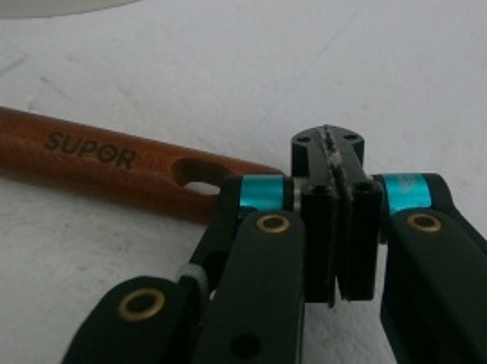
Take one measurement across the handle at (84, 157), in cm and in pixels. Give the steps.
Physical size ≈ 1.7 cm
Edge pixels: (77, 189), (91, 126)
Size in the image = √((91 − 77)² + (189 − 126)²) = 65 px
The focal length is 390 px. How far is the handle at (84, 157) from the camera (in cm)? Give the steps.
Depth = focal length × physical size ÷ size in the image = 390 × 1.7 ÷ 65 = 10.2 cm
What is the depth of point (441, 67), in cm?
14.6
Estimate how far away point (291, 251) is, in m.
0.061
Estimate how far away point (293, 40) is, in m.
0.143
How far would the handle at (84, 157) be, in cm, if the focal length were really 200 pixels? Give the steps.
Depth = focal length × physical size ÷ size in the image = 200 × 1.7 ÷ 65 = 5.2 cm
